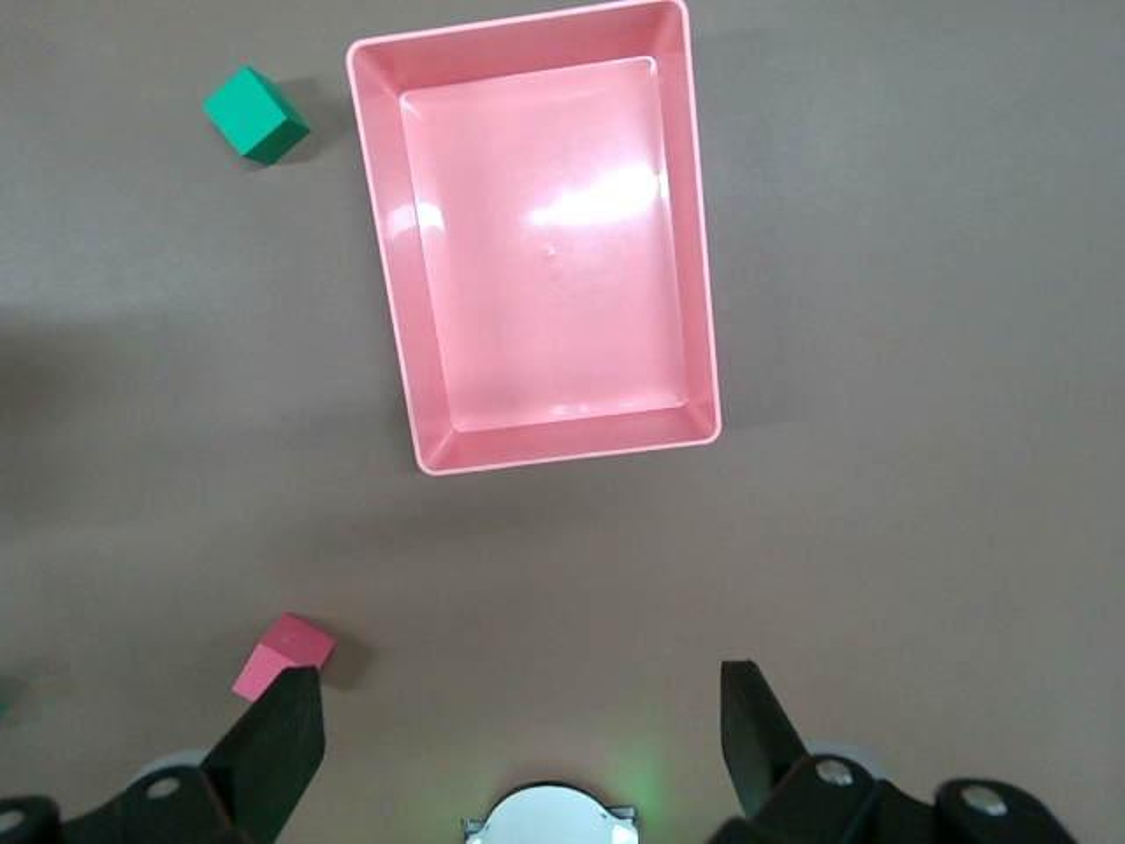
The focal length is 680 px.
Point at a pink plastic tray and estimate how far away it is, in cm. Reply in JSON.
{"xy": [533, 148], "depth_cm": 58.1}
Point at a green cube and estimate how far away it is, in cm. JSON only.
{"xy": [252, 113], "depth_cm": 53.2}
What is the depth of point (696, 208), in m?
0.50
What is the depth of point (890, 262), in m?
0.60
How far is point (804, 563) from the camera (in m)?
0.66
